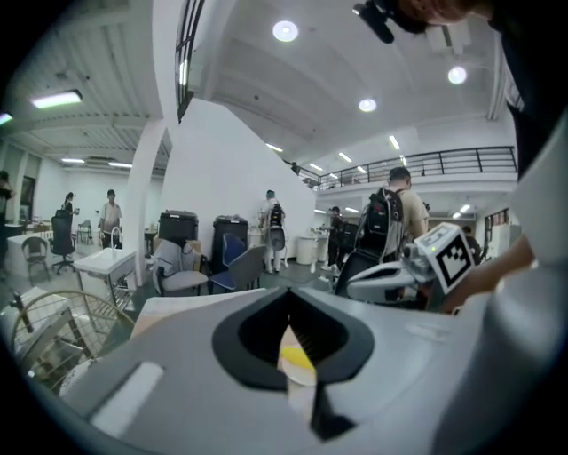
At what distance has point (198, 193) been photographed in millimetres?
2377

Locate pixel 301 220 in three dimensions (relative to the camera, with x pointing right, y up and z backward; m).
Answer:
(0.493, 0.058, -4.025)

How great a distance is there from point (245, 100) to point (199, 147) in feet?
15.213

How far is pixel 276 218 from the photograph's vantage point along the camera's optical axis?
2.816 m

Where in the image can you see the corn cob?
(294, 359)

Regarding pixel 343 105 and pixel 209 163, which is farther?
pixel 343 105

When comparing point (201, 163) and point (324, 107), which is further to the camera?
point (324, 107)

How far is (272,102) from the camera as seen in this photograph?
15.886 ft

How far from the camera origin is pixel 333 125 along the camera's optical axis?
5.701m

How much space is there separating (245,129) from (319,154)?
231.20 inches

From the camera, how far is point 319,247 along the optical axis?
403.0 cm

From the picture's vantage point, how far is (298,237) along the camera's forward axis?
12.192 feet

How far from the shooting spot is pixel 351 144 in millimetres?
6343

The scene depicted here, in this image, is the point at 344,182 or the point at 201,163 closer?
the point at 201,163

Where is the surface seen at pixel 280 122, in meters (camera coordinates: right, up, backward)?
(-0.214, 5.205, -5.977)

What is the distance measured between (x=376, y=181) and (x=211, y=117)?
18.186ft

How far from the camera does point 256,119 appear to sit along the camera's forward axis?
19.042ft

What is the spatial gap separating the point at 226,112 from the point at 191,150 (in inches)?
53.09
